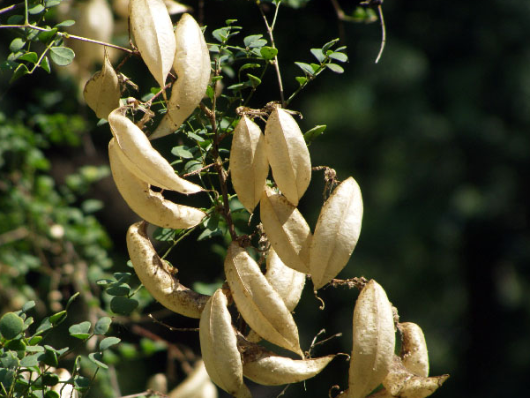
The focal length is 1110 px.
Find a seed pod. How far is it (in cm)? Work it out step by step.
Position in the image: (186, 76)
Endpoints: (170, 133), (197, 22)
Size in pixels = √((197 - 170)² + (133 - 22)²) = 114 px
Physical size ≈ 5.6 cm
Distance = focal length · physical size / size in pixels = 1110 · 5.6 / 114 = 54.5 cm
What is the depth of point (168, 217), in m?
0.544
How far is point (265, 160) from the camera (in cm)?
54.5
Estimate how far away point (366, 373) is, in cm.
53.9
